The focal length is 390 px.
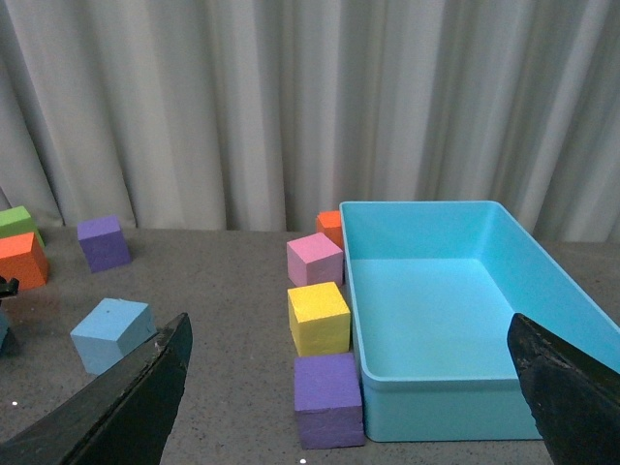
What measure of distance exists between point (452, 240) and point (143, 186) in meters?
0.543

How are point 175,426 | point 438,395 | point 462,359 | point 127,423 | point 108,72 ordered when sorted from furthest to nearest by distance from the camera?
point 108,72, point 462,359, point 175,426, point 438,395, point 127,423

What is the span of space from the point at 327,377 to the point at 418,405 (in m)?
0.083

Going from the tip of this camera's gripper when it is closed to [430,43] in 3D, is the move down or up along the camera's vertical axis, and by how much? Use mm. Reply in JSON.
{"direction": "up", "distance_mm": 303}

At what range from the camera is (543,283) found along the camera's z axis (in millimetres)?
452

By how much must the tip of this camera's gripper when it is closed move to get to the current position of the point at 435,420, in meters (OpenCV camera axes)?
(0.102, 0.140, 0.238)

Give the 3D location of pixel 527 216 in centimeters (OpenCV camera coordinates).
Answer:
(38.8, -3.7, 68.6)

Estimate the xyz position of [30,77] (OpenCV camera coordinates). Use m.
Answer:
(-0.441, -0.252, 0.601)

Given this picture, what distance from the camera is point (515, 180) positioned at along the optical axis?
68.3 cm

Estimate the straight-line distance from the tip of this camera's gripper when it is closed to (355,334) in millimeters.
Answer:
298

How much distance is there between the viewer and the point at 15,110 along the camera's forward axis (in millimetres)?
626

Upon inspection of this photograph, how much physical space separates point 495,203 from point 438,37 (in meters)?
0.257

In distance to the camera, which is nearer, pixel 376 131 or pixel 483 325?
pixel 483 325

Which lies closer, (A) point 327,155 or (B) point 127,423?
(B) point 127,423

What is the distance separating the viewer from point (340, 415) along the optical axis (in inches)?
13.14

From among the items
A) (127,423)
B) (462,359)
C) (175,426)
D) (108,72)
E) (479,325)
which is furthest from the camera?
(108,72)

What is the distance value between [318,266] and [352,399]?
0.708 ft

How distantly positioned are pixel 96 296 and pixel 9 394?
0.164m

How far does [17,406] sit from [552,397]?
498 mm

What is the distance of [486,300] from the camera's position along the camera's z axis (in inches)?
21.04

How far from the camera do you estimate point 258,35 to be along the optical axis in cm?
55.6

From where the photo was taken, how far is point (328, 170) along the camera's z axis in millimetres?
679

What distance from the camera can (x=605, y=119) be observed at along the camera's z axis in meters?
0.614

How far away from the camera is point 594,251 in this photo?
2.162 feet

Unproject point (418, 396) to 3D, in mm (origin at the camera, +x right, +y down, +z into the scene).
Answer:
(89, 132, 317)

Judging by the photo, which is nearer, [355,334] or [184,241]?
[355,334]

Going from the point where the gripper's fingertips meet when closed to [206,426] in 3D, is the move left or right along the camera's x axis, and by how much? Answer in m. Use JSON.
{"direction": "left", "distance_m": 0.110}
